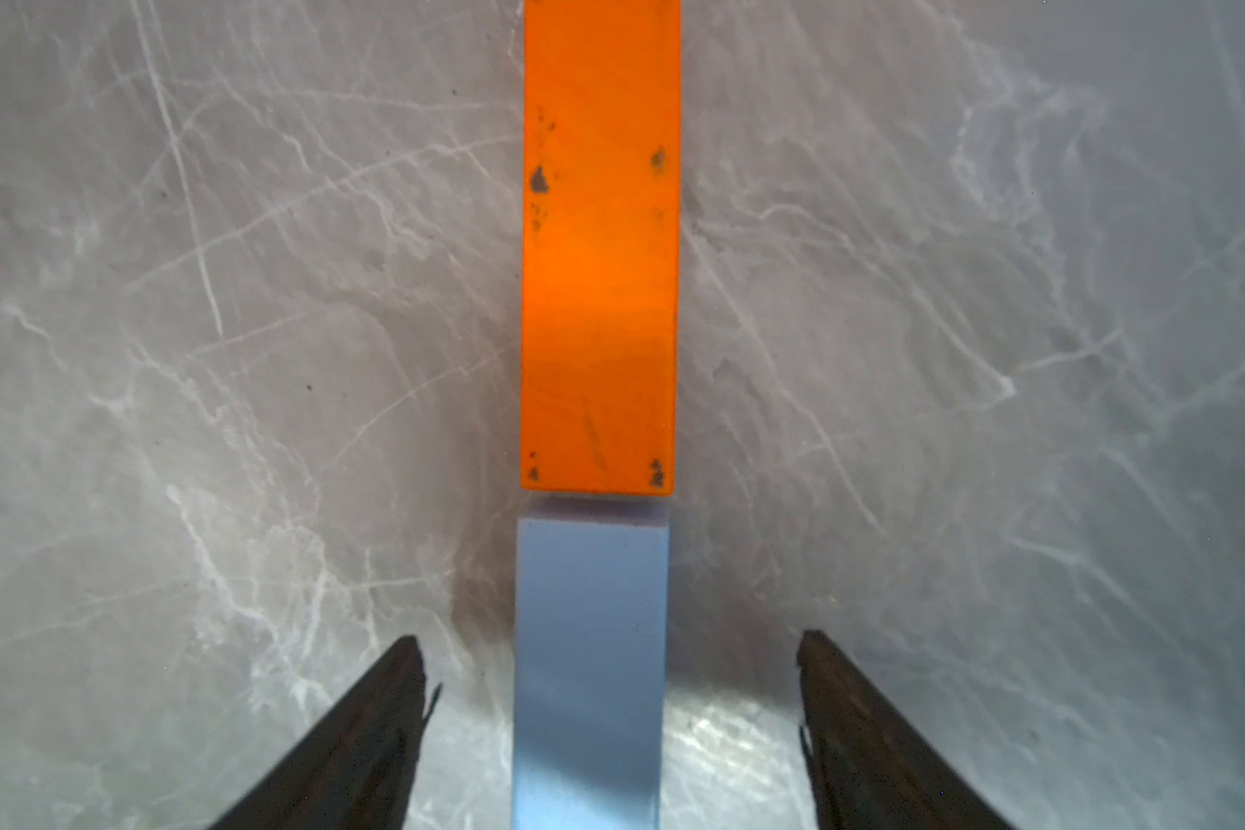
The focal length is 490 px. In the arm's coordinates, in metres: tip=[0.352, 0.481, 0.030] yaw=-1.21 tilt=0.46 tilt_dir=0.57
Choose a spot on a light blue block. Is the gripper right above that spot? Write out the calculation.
Light blue block: pixel (591, 546)
Where the gripper would land: (616, 662)
Gap right in the picture: about -0.004 m
Gap up in the picture: about 0.023 m
Picture right, in the arm's axes = (cos(yaw), sin(yaw)) = (cos(-1.21), sin(-1.21)) = (0.353, -0.936)
Picture up, in the arm's axes = (-sin(yaw), cos(yaw)) = (0.936, 0.353)
Move = gap right * picture right + gap up * picture up = -0.004 * (0.353, -0.936) + 0.023 * (0.936, 0.353) = (0.020, 0.012) m
New position = tip + move = (0.352, 0.481) + (0.020, 0.012) = (0.372, 0.493) m
Length of the move = sqrt(0.020^2 + 0.012^2) = 0.023 m
Lined up (within 0.02 m)? 0.023 >= 0.02, so no
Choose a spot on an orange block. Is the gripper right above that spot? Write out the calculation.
Orange block: pixel (601, 189)
Where the gripper would land: (616, 662)
Gap right in the picture: about -0.003 m
Gap up in the picture: about 0.083 m
Picture right, in the arm's axes = (cos(yaw), sin(yaw)) = (cos(-1.21), sin(-1.21)) = (0.353, -0.936)
Picture up, in the arm's axes = (-sin(yaw), cos(yaw)) = (0.936, 0.353)
Move = gap right * picture right + gap up * picture up = -0.003 * (0.353, -0.936) + 0.083 * (0.936, 0.353) = (0.077, 0.032) m
New position = tip + move = (0.352, 0.481) + (0.077, 0.032) = (0.429, 0.513) m
Length of the move = sqrt(0.077^2 + 0.032^2) = 0.083 m
Lined up (within 0.02 m)? 0.083 >= 0.02, so no
